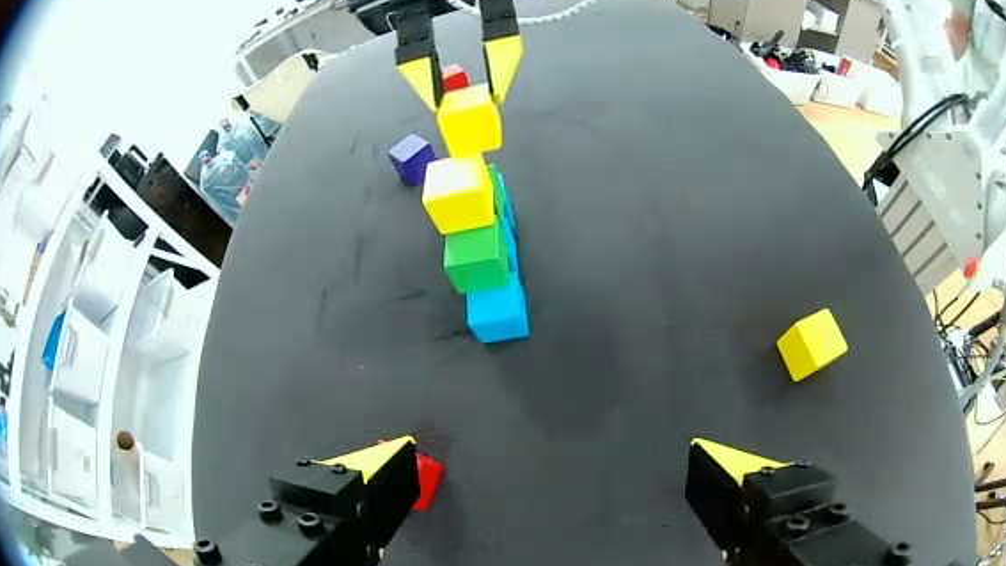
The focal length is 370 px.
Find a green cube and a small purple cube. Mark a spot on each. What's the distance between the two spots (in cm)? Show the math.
Green cube: at (476, 263), depth: about 18.9 cm
Small purple cube: at (414, 153), depth: about 28.1 cm
Gap in the image plane: about 13.2 cm
Depth gap = 28.1 - 18.9 = 9.2 cm
Straight-line distance = sqrt(gap in the image plane^2 + depth gap^2) = sqrt(13.2^2 + 9.2^2) = 16.1 cm
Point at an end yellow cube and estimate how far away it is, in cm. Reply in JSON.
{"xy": [469, 117], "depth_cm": 17.6}
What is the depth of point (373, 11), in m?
0.166
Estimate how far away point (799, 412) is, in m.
0.186
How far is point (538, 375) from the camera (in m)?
0.218
